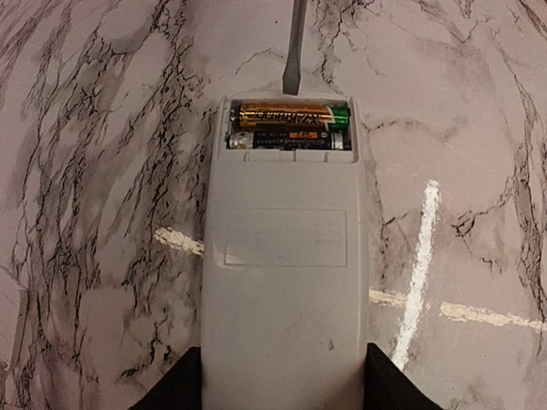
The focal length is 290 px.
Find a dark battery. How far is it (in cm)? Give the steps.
Location: (259, 140)
Opposite edges: (228, 140), (347, 140)
Size in the image = 347 − 228 = 119 px
Actual size ≈ 4.3 cm
Distance from the camera = focal length × actual size ÷ size in the image = 290 × 4.3 ÷ 119 = 10.5 cm
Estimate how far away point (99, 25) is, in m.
0.144
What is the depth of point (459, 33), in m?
0.131
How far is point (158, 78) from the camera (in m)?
0.127
